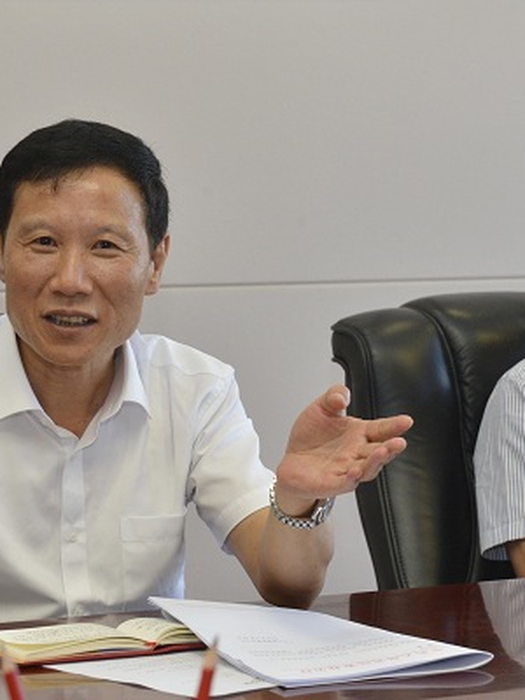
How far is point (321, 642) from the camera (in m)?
1.71
